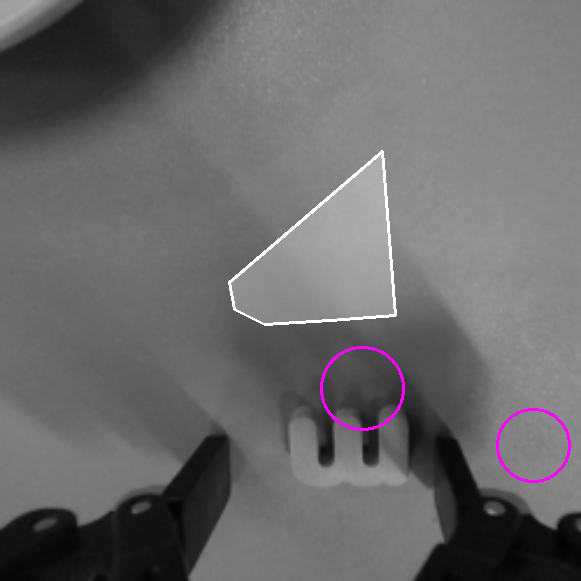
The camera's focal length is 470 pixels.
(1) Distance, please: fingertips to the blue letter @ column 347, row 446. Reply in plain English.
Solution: Around 2.7 cm, I'd say.
